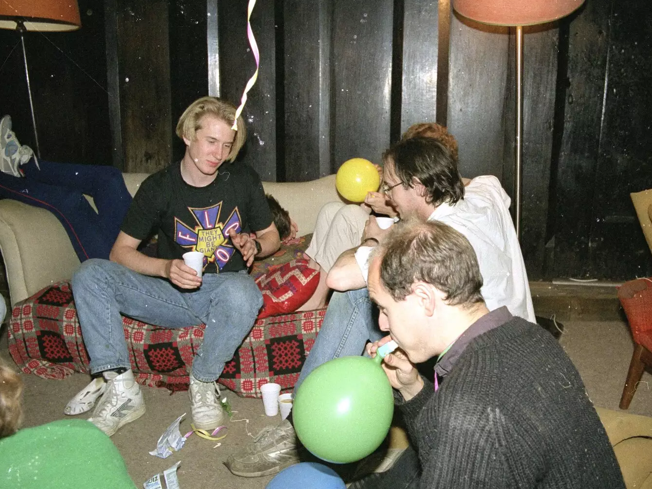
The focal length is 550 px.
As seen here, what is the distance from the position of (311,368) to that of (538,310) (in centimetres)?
245

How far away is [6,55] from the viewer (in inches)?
172

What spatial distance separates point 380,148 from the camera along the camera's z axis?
4.31m

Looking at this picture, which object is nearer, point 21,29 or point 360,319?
point 360,319

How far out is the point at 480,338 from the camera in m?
1.07

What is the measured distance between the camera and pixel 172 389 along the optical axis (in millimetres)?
2906

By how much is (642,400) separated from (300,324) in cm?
182

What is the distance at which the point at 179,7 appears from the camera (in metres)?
4.22

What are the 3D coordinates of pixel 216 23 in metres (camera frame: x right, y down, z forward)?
(-0.81, -1.64, 4.14)

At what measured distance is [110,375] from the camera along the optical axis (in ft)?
8.41

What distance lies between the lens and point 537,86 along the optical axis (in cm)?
392

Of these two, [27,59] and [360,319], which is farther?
[27,59]

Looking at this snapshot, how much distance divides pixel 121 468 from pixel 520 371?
0.70 metres

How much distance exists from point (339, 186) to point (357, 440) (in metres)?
1.96

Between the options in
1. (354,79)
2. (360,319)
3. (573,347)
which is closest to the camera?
(360,319)

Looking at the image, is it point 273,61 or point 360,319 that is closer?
point 360,319

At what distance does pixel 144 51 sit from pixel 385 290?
148 inches

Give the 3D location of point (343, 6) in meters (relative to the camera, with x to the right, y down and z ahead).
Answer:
(0.13, -1.76, 4.11)

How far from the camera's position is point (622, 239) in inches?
159

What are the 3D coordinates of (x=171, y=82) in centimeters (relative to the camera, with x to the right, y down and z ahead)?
(-120, -125, 434)

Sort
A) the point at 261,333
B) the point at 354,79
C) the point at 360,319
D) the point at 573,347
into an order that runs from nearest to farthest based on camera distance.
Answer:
the point at 360,319, the point at 261,333, the point at 573,347, the point at 354,79

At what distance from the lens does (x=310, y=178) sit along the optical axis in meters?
4.37

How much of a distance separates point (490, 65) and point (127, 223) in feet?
9.22
